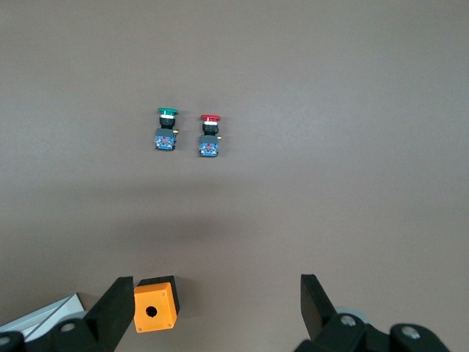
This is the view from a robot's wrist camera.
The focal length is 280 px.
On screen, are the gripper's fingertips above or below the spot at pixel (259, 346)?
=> Above.
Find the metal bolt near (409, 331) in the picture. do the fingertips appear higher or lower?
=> Higher.
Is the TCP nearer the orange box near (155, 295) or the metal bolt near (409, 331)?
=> The metal bolt.
